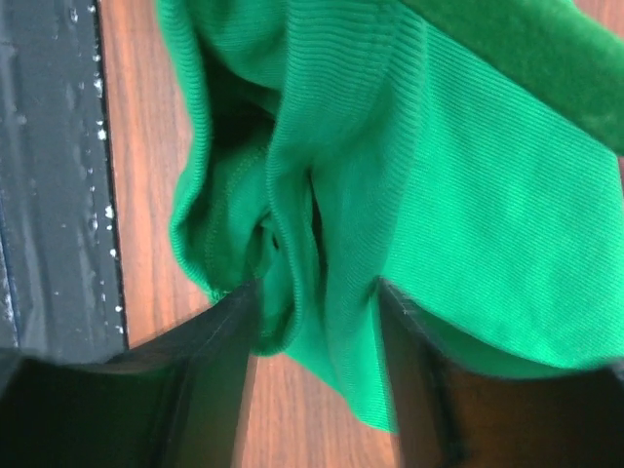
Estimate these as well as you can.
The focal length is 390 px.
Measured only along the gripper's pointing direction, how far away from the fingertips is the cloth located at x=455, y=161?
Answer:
About 4.9 centimetres.
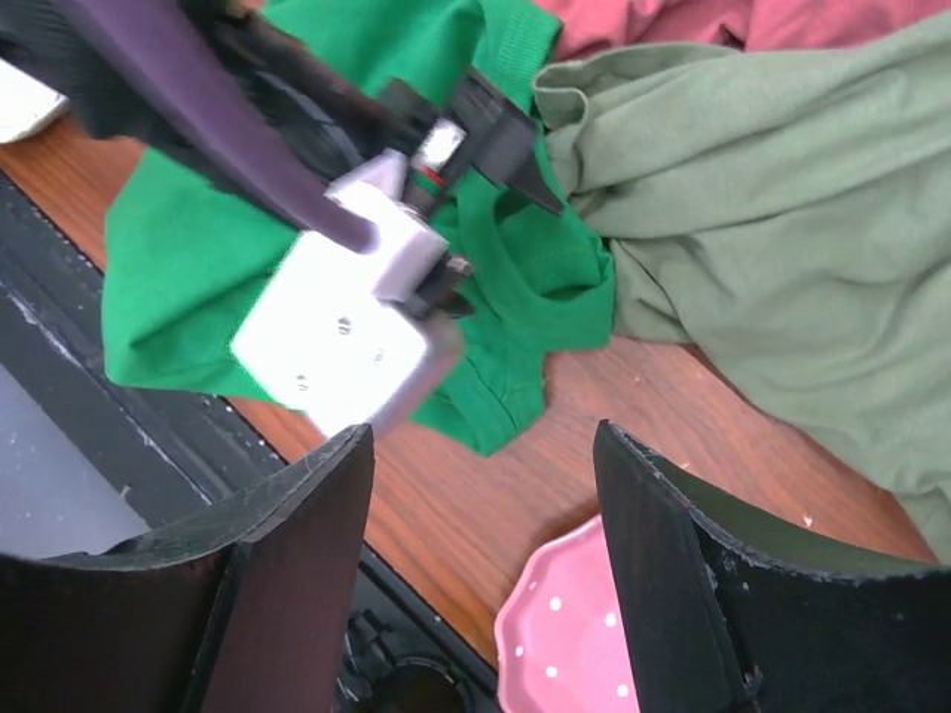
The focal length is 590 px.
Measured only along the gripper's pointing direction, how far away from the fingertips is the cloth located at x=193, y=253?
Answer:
About 20.4 centimetres.
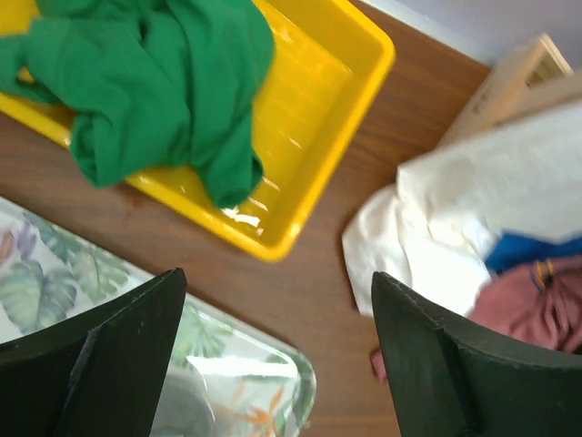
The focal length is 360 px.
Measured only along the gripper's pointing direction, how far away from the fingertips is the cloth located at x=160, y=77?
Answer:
About 14.9 centimetres.
